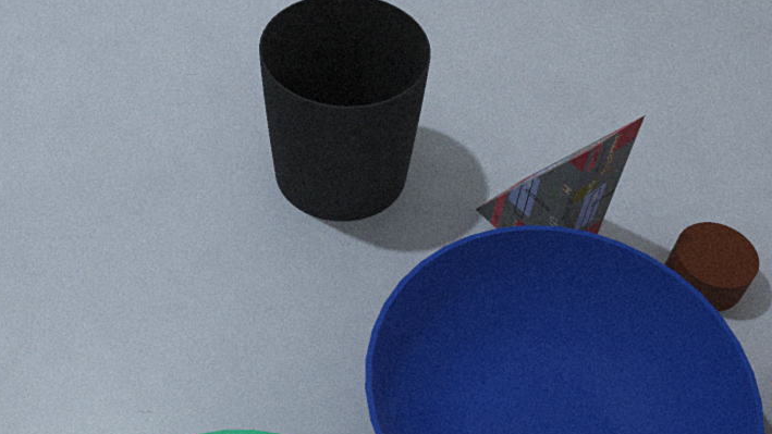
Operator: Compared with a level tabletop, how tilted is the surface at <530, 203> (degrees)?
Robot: Around 90°
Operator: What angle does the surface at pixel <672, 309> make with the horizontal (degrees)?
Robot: Around 63°
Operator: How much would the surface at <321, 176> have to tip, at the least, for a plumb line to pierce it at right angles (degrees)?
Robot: Around 87°
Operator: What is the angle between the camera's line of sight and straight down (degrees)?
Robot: Around 39°
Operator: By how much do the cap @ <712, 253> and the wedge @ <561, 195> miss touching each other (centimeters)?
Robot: Around 4.2 cm
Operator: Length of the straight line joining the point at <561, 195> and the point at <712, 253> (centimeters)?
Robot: Around 10.2 cm
